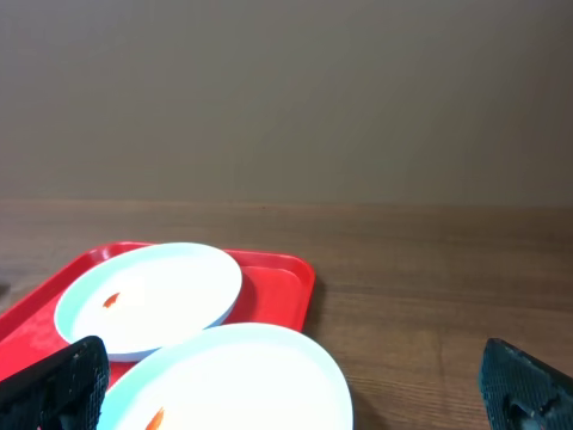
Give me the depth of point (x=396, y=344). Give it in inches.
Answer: roughly 13.7 in
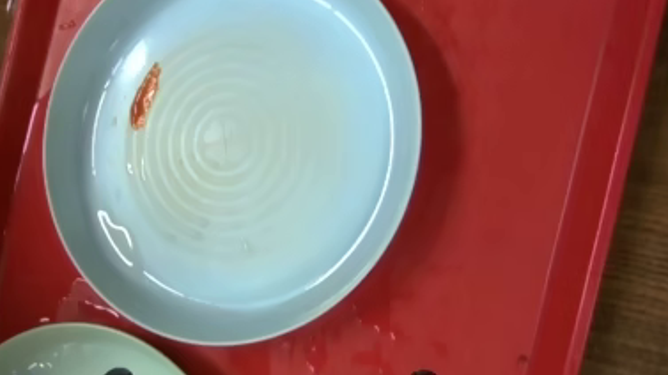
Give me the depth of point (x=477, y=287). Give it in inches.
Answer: roughly 9.6 in
